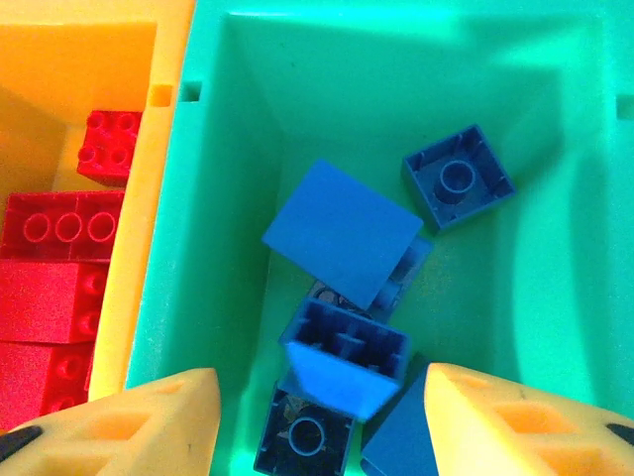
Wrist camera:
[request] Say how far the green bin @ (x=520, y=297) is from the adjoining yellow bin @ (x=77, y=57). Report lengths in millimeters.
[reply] around 179 mm
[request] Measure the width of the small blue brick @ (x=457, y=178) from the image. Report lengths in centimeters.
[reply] around 3.4 cm
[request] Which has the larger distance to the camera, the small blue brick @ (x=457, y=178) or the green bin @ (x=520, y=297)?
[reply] the small blue brick
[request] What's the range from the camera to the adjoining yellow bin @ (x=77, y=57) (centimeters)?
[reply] around 14.1 cm
